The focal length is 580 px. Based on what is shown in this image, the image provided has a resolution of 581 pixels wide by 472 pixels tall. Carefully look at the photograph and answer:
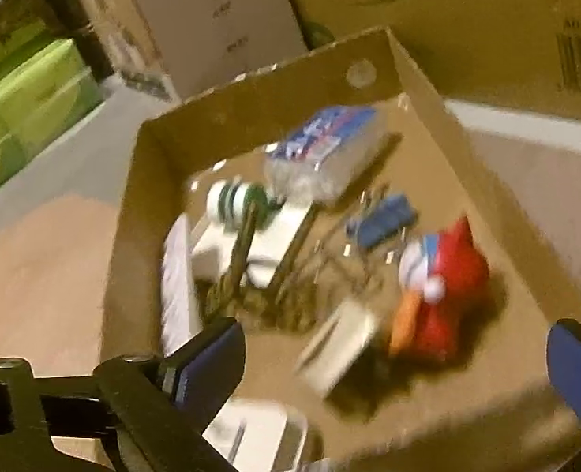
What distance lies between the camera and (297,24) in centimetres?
50.5

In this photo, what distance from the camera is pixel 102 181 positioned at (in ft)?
1.873

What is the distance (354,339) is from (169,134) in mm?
276

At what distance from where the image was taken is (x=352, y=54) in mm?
450

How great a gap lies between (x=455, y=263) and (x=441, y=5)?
21.0 centimetres

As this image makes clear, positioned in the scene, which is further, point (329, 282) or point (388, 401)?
point (329, 282)

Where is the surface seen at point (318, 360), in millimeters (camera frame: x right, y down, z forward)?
(12, 58, 272)

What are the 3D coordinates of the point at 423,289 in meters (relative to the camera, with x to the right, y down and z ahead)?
(0.060, 0.025, 0.263)

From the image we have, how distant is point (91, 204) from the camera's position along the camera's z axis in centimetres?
54.1

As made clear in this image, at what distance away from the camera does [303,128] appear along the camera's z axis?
0.420 m

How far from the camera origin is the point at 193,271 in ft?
1.287

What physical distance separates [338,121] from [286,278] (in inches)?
4.75

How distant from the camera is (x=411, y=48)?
436 millimetres

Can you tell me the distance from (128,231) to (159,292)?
43mm

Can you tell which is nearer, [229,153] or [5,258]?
[229,153]

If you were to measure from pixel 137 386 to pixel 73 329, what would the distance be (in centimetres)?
35.5

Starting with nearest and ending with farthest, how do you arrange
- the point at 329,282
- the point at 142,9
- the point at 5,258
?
the point at 329,282 → the point at 142,9 → the point at 5,258

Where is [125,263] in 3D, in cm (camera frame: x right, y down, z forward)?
(-10.1, 1.7, 35.1)

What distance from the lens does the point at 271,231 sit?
15.87 inches

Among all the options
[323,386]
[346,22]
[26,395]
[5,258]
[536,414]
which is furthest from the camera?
[5,258]

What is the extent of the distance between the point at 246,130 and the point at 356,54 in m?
0.108

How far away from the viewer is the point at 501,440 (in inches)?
7.91
